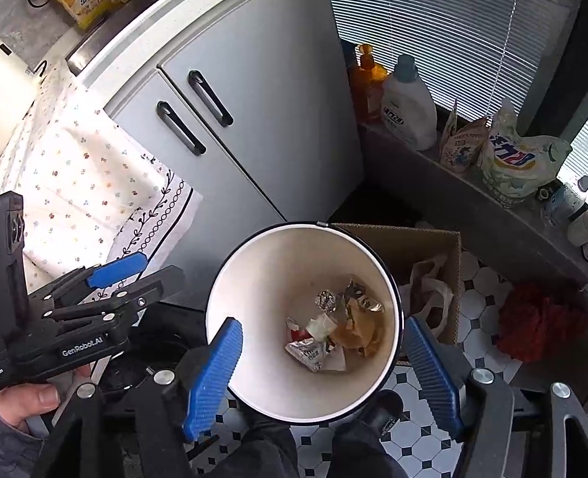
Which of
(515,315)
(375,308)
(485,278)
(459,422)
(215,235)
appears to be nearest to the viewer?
(459,422)

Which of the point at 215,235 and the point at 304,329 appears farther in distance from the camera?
the point at 215,235

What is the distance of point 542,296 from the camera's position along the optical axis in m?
0.627

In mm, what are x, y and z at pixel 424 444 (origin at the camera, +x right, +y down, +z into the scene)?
(426, 704, 736)

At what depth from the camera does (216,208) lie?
558 millimetres

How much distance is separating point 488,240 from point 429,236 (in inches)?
13.50

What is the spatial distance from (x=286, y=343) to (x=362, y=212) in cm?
63.0

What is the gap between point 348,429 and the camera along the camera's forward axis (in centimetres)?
76.8

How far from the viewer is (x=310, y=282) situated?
522mm

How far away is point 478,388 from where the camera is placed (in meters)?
0.062

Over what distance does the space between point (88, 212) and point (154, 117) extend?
0.509 ft

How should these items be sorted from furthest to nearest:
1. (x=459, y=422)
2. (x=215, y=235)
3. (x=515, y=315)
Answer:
(x=515, y=315) > (x=215, y=235) > (x=459, y=422)

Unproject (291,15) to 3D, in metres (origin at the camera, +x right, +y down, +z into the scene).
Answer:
(-0.014, -0.368, 0.378)

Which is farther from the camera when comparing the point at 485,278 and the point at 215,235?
the point at 485,278

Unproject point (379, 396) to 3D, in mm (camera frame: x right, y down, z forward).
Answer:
(271, 518, 832)

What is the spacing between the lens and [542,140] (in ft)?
1.237

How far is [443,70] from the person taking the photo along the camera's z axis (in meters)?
0.524

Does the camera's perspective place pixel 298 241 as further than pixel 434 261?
No

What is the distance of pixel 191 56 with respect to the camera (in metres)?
0.323

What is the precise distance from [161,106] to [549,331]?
3.446ft

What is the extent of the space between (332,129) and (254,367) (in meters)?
0.558

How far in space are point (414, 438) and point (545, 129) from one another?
98.7 centimetres

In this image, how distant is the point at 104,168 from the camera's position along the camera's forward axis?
0.298m
